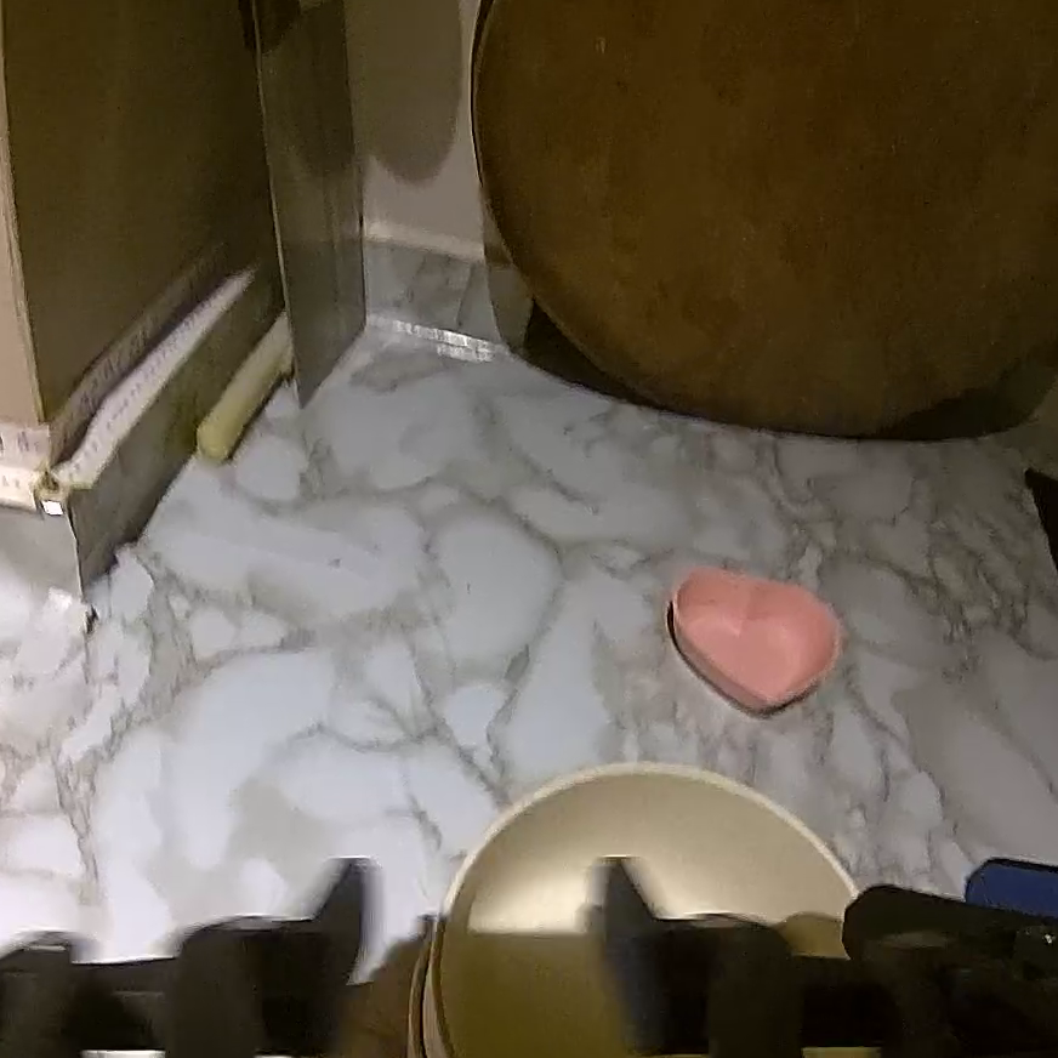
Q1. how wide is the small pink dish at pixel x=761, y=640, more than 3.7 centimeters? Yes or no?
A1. yes

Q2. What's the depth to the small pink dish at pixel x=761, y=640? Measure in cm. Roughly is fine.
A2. The small pink dish at pixel x=761, y=640 appears at a camera distance of 39 centimeters.

